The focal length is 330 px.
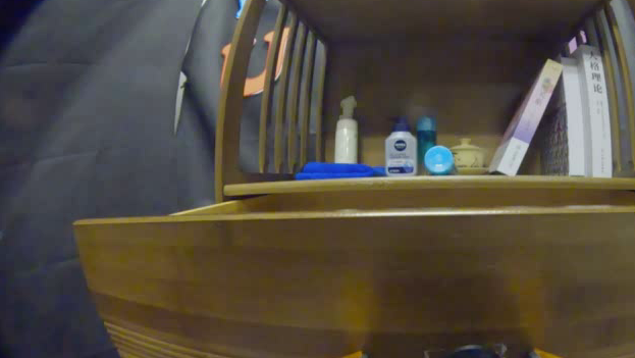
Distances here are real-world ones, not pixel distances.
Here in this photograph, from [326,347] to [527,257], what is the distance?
0.330 feet

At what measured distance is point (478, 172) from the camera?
52.6 cm

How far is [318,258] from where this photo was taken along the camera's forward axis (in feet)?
0.423

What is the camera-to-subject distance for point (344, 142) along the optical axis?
2.117 ft

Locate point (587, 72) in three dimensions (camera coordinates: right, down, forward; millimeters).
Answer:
(393, -221, 364)

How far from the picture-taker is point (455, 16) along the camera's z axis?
525 millimetres

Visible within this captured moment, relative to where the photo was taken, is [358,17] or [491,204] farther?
[358,17]

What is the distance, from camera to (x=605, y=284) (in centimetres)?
8.8

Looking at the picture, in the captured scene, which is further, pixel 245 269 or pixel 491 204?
pixel 491 204

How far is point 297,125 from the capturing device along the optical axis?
595mm

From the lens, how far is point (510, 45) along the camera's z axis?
0.573 meters

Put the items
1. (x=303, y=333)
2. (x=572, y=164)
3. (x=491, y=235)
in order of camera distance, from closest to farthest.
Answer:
1. (x=491, y=235)
2. (x=303, y=333)
3. (x=572, y=164)

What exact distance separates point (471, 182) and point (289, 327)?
0.749 ft

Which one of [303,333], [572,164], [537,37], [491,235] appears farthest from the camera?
[537,37]

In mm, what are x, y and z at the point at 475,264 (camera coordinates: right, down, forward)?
(58, 36, 107)

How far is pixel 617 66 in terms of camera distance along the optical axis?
0.314 m

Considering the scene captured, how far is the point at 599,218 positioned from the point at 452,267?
6.3cm

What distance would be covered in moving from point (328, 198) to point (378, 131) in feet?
1.207

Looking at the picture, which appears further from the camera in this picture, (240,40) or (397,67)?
(397,67)

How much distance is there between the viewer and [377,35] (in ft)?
2.119

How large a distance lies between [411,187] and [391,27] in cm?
47.9

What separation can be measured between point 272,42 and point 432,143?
1.240ft

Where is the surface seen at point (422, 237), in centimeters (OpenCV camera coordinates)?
(3.8, 2.4, 11.4)
